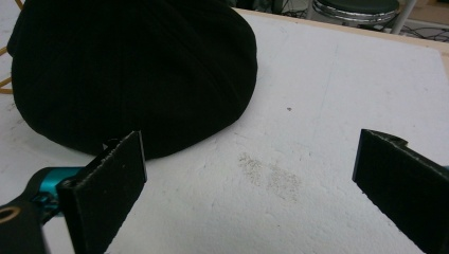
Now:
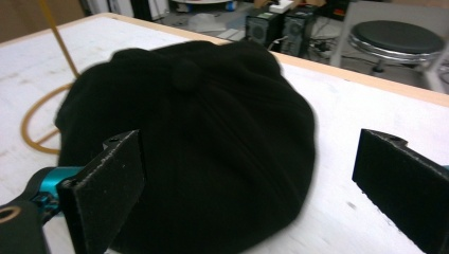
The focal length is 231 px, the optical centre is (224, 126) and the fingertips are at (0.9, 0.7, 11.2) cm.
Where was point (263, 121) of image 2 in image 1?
[201, 30]
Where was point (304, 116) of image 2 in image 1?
[241, 30]
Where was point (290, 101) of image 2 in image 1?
[225, 13]
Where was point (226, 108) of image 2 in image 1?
[164, 14]
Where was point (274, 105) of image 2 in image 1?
[211, 16]
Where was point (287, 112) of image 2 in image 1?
[223, 23]
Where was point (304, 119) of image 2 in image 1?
[241, 31]
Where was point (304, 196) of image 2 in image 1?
[247, 103]
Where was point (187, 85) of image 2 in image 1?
out of view
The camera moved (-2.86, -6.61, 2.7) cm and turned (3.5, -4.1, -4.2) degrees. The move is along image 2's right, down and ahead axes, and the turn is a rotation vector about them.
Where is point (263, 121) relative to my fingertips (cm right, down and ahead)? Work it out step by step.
Match in image 1: (201, 30)
Lens distortion: small
Corrected for the turn = (201, 30) rotated by (-3.5, 4.1, 4.2) degrees = (224, 46)
Parallax in y = 46 - 121 = -75 px
Pixels from centre = 46 - 126 = -80 px
Depth = (focal length * move down - pixels from centre * move ahead) / parallax = (231 * (-6.61) - (-80) * 2.7) / (-75) = (-1526.91 - (-216)) / (-75) = -1310.91 / (-75) = 17.5 cm
Right of the camera = (x - centre x) * depth / focal length = (263 - 224) * 17.5 / 231 = 3.0 cm
Down from the camera = (y - centre y) * depth / focal length = (121 - 126) * 17.5 / 231 = -0.4 cm
From the fingertips = (right, down, depth) - fingertips = (3.0, -0.4, 17.5) - (0.9, 0.7, 11.2) = (2.1, -1.1, 6.3) cm
Between the fingers? no
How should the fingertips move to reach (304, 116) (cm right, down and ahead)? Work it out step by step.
Match in image 1: (241, 30)
Lens distortion: small
Corrected for the turn = (241, 30) rotated by (-3.5, 4.1, 4.2) degrees = (264, 47)
Parallax in y = 47 - 116 = -69 px
Pixels from centre = 47 - 126 = -79 px
Depth = (focal length * move down - pixels from centre * move ahead) / parallax = (231 * (-6.61) - (-79) * 2.7) / (-69) = (-1526.91 - (-213.3)) / (-69) = -1313.61 / (-69) = 19.0 cm
Right of the camera = (x - centre x) * depth / focal length = (304 - 224) * 19.0 / 231 = 6.6 cm
Down from the camera = (y - centre y) * depth / focal length = (116 - 126) * 19.0 / 231 = -0.8 cm
From the fingertips = (right, down, depth) - fingertips = (6.6, -0.8, 19.0) - (0.9, 0.7, 11.2) = (5.7, -1.5, 7.8) cm
Between the fingers? no
